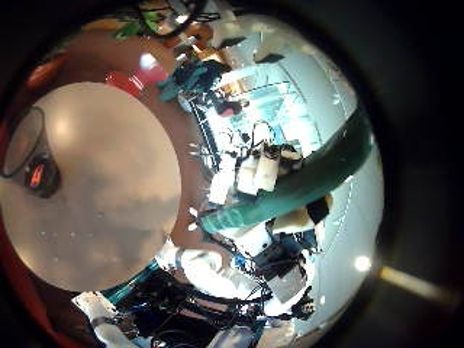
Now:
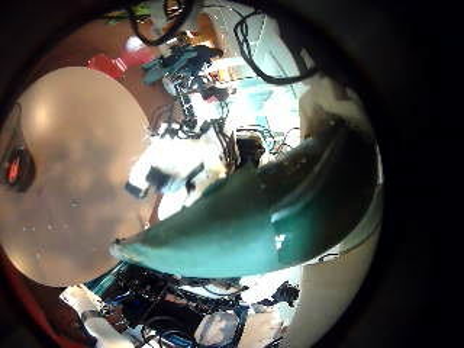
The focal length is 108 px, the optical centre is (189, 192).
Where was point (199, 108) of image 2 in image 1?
[214, 123]
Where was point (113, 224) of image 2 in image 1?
[138, 237]
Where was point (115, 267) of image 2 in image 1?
[134, 278]
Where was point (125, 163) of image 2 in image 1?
[150, 180]
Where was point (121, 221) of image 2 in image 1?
[145, 235]
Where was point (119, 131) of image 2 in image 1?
[144, 149]
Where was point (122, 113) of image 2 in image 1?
[145, 132]
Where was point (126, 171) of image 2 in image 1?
[152, 189]
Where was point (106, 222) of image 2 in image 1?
[130, 235]
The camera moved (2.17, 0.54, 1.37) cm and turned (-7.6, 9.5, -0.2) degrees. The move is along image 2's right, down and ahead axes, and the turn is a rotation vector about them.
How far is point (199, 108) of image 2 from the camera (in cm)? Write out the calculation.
In image 1: (214, 123)
Lens distortion: too large to triangulate
Estimated depth ≈ 248.4 cm
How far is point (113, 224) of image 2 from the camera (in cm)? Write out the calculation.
In image 1: (138, 237)
Lens distortion: too large to triangulate
Estimated depth ≈ 35.2 cm
